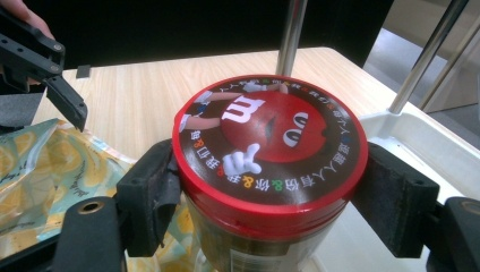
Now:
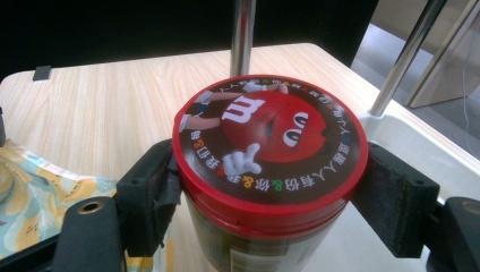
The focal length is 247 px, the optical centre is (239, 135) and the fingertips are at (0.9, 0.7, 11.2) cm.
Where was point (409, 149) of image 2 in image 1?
[426, 145]
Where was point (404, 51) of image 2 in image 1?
[423, 55]
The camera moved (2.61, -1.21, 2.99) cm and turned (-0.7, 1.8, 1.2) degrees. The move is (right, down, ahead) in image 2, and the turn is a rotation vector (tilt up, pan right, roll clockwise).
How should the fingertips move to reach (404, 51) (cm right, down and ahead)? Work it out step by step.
Same point in image 1: (423, 55)
Lens distortion: small
Without the rotation = (423, 55) rotated by (0.7, -1.8, -1.2) degrees = (410, 50)
Parallax in x = 410 - 404 = 6 px, too small to triangulate
Estimated depth ≈ 20.8 cm
Right of the camera ≈ 14.1 cm
Down from the camera ≈ -7.2 cm
From the fingertips = (right, down, depth) - fingertips = (14.1, -7.2, 20.8) - (0.9, 0.7, 11.2) = (13.2, -7.9, 9.6) cm
Would the fingertips close on that exact spot? no
